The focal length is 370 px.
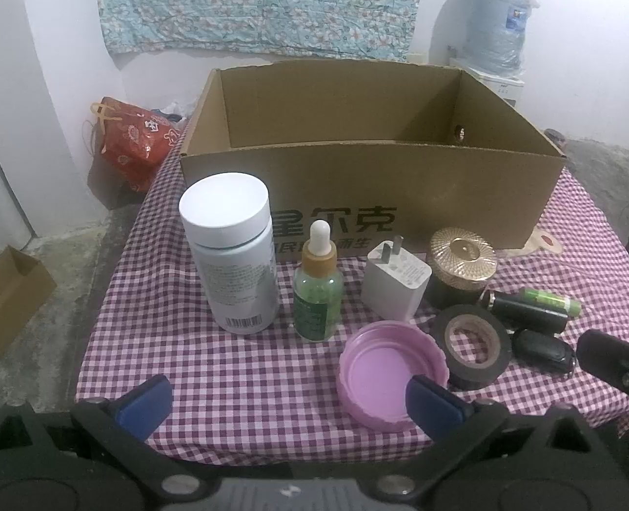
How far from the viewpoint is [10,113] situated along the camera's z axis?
713 mm

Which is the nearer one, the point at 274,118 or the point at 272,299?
the point at 272,299

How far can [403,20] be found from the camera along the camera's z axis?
1272 millimetres

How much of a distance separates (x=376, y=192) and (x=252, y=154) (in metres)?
0.096

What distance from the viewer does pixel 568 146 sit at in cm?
169.3

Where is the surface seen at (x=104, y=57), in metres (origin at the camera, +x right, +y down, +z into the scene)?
(-0.767, -0.783, 1.081)

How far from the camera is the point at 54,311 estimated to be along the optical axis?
79.8cm

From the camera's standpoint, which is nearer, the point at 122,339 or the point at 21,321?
the point at 122,339

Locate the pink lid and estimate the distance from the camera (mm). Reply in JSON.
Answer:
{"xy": [383, 376], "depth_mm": 251}

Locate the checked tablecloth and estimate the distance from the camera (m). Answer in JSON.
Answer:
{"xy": [237, 366], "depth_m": 0.257}

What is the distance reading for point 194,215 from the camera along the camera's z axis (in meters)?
0.207

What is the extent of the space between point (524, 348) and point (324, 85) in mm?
352

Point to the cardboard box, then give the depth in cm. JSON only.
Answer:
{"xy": [432, 195], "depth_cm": 28.3}

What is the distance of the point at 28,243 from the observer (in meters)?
0.993

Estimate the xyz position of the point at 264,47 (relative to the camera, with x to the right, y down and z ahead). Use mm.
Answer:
(-180, -836, 1290)

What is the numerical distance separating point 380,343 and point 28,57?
41.47 inches

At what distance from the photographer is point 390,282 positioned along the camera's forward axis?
10.40 inches

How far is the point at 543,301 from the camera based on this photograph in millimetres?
286

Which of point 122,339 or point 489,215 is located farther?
point 489,215

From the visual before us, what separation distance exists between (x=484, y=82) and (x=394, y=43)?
40.0 centimetres
